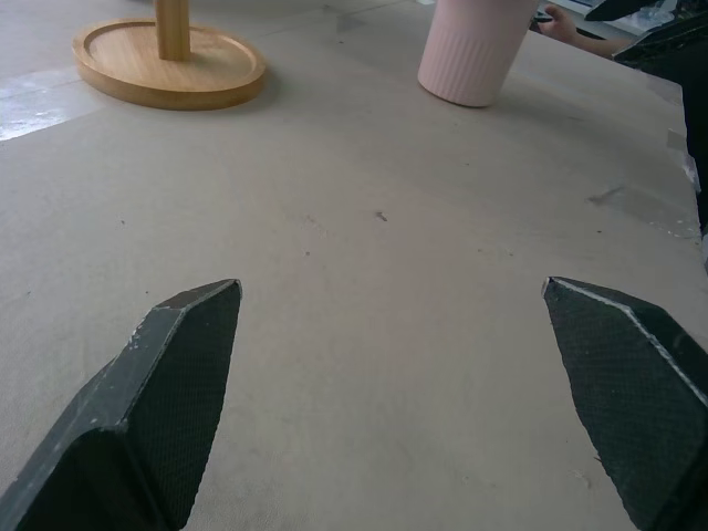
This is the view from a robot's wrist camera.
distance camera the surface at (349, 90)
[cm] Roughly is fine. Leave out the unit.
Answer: 37
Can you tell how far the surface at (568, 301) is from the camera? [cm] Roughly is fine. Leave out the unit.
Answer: 9
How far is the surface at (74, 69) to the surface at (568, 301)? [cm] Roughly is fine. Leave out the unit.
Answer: 36
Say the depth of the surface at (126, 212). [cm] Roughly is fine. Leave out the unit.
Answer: 21
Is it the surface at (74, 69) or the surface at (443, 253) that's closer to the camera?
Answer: surface at (443, 253)
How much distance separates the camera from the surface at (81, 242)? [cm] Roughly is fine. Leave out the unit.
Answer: 19
